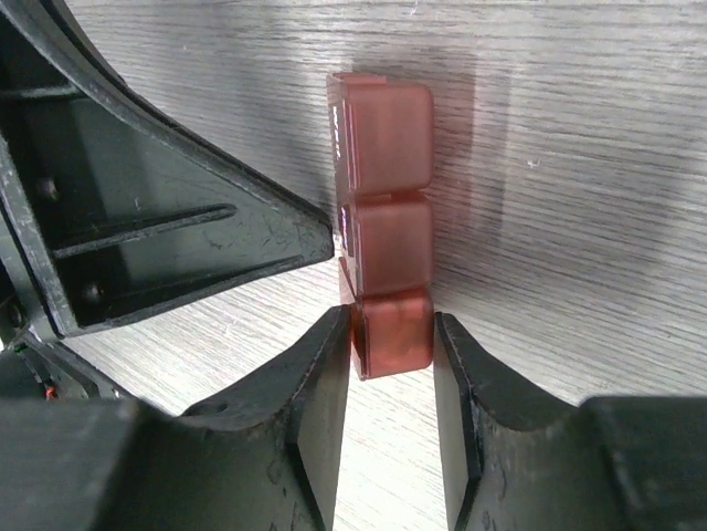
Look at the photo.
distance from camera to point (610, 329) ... 12.7 centimetres
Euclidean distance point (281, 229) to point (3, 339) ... 7.5 centimetres
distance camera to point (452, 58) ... 12.8 centimetres
